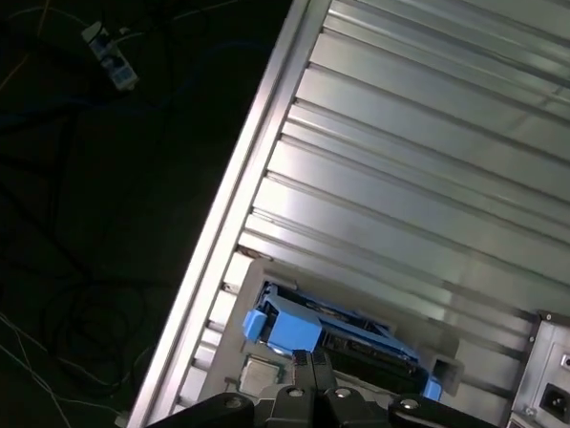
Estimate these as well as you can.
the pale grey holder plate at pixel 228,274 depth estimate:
37.1 cm
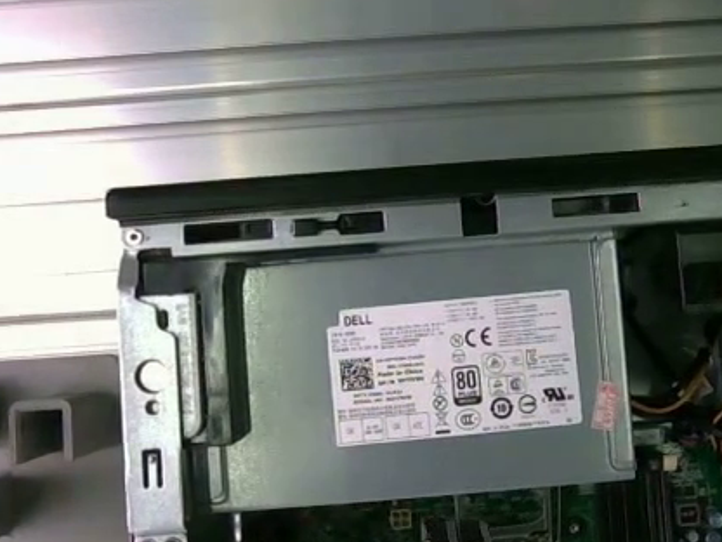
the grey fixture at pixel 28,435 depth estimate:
34.1 cm
